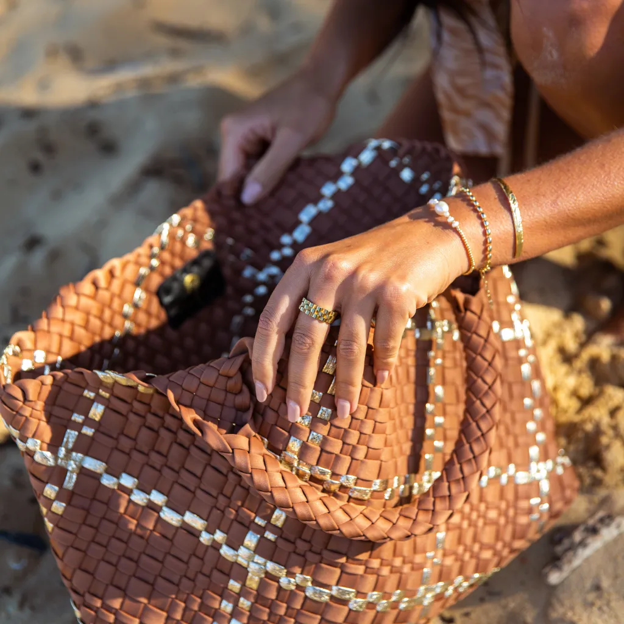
Depth check: which is nearer the camera, pixel (345,172) or the bag handle located at (319,501)? Reply in plain English.
Closer: the bag handle located at (319,501)

Give me the range from the camera to the gold ring located at (317,311). [cm] Reply in plain English.
Maybe 46.4 centimetres.

Camera distance of the gold bracelet located at (488,240) (cm)? Reply in plain English.
Its depth is about 49.2 centimetres.

distance camera pixel (573,407)
[cm] Reply in plain English.
Pixel (573,407) sits about 64.1 centimetres away.

Say the depth of pixel (409,510). [cm] Reply in plain English.
It's roughly 48.4 centimetres from the lens.

